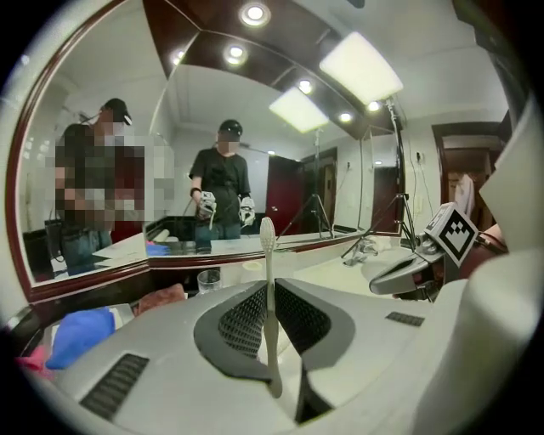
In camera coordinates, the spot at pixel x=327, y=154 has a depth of 66 inches.
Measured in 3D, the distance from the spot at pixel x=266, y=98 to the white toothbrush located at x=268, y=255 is 61 inches.
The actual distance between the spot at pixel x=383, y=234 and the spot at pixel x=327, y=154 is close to 52 inches.
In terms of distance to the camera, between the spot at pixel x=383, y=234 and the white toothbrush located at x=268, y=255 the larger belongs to the spot at pixel x=383, y=234.
